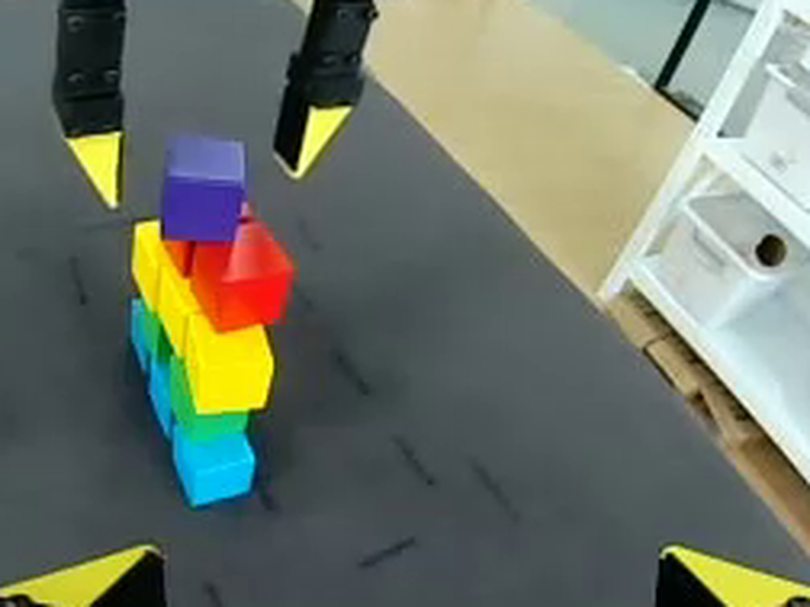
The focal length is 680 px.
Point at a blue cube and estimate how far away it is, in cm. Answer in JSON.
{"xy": [216, 470], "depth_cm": 29.0}
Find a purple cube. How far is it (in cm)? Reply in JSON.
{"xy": [204, 168], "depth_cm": 23.9}
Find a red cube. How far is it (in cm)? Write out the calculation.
Location: (239, 277)
Endpoints: (198, 301), (288, 259)
Size in pixels = sqrt((288 - 198)^2 + (301 - 259)^2) = 99 px
Actual size: about 4.0 cm
Distance from the camera = focal length * actual size / size in pixels = 680 * 4.0 / 99 = 27.5 cm
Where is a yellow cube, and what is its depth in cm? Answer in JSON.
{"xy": [226, 361], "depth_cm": 26.3}
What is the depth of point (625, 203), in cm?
227.7
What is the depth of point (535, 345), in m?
0.461
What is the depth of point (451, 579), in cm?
31.7
